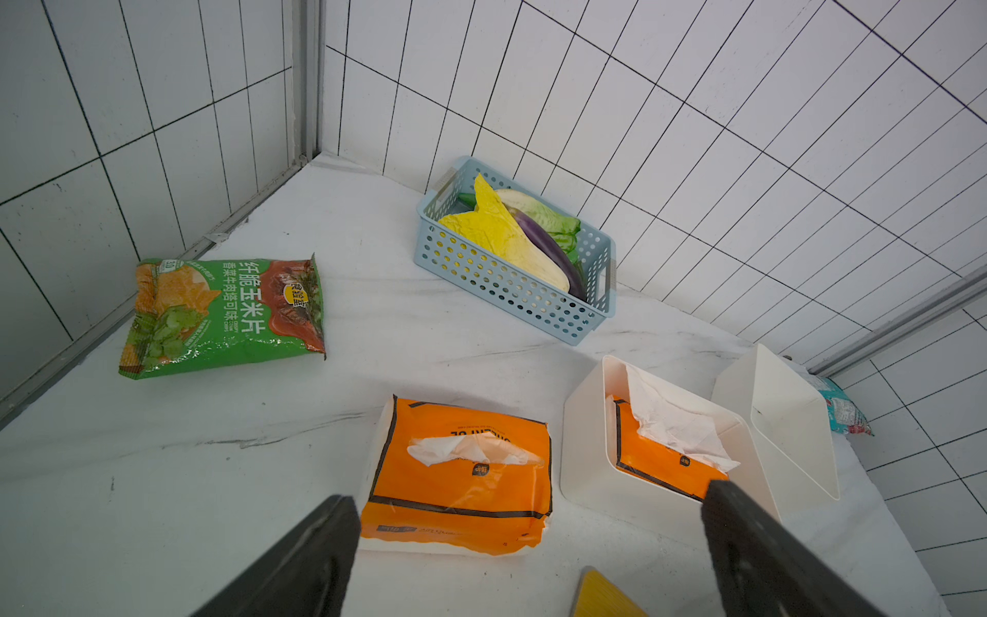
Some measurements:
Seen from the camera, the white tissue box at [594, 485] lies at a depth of 13.2 inches.
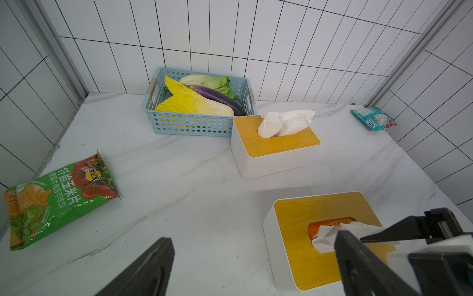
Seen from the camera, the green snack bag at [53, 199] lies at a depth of 11.3 inches.
